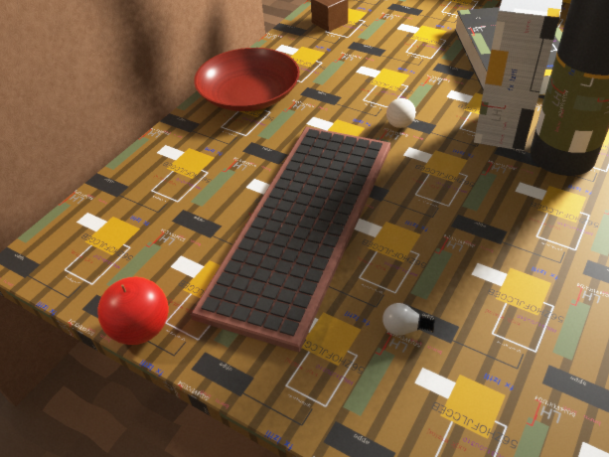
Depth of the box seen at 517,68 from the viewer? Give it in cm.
76
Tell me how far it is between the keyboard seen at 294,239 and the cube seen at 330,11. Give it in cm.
54
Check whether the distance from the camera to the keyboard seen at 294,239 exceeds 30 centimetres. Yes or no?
Yes
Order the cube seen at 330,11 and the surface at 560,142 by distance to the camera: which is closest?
surface at 560,142
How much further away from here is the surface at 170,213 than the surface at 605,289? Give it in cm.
12
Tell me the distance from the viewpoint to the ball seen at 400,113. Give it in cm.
87
